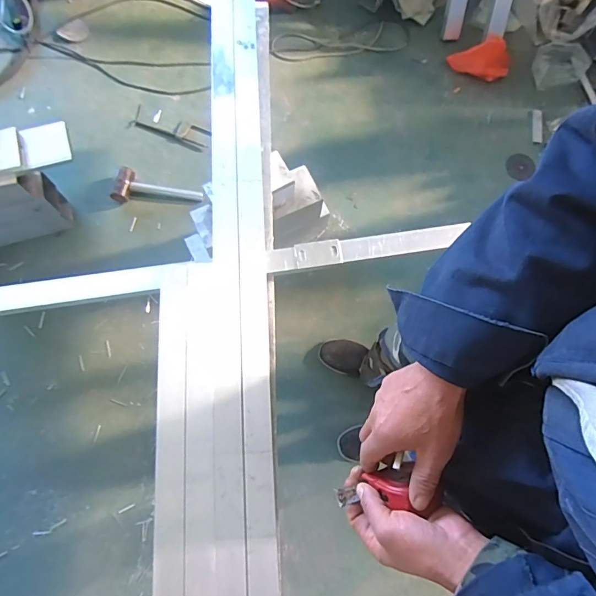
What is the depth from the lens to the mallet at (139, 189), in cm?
136.5
